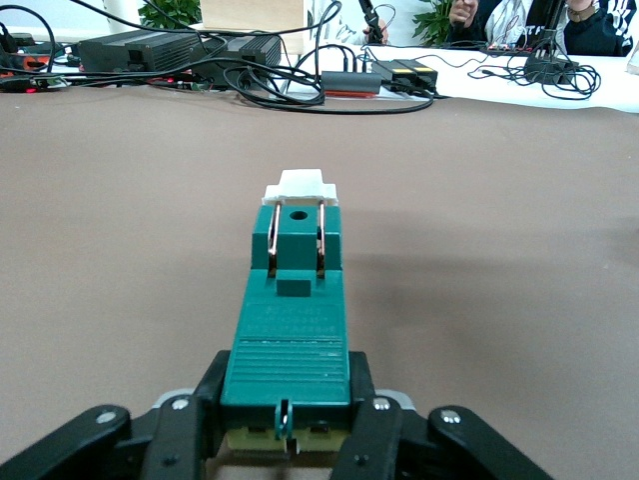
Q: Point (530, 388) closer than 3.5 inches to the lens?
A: no
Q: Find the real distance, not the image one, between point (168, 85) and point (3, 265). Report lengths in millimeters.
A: Estimated: 434 millimeters.
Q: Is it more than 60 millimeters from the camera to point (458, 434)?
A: yes
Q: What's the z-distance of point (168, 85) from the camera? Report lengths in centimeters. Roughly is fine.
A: Approximately 58 centimeters.
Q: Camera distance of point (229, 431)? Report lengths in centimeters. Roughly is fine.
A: I'd say 13 centimeters.
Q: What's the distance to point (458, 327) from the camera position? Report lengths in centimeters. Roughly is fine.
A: It's about 19 centimeters away.
